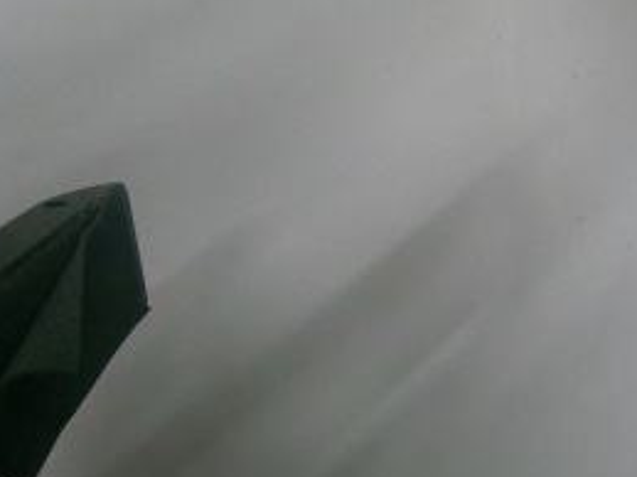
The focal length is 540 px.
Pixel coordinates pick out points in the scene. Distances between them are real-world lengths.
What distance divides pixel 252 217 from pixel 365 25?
7.2cm

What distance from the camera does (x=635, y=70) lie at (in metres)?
0.215

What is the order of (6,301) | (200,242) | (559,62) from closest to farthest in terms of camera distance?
(6,301)
(200,242)
(559,62)

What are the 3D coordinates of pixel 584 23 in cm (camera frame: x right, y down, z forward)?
(10.9, -8.9, 20.7)

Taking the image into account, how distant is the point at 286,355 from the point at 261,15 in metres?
0.089

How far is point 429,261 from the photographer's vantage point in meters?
0.147

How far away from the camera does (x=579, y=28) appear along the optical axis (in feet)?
0.672

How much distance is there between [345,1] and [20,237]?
0.119 metres

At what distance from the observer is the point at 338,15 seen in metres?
0.155

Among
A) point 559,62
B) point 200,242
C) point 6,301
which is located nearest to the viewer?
point 6,301

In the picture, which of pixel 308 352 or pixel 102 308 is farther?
pixel 308 352

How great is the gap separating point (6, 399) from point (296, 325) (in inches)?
2.73

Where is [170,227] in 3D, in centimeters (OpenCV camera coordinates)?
(-3.2, -0.2, 12.1)

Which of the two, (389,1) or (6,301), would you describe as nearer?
(6,301)

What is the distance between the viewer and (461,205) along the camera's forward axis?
15.7cm

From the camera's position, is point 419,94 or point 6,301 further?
point 419,94

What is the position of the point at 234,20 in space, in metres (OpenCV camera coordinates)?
(-0.021, -0.056, 0.141)

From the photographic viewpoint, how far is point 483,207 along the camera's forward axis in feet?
0.526

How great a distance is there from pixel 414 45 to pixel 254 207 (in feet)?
0.255

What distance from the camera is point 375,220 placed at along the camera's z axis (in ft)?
0.470

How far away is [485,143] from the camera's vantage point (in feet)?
0.547

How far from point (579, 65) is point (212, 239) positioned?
0.161m

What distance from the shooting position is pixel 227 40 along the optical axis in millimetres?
139
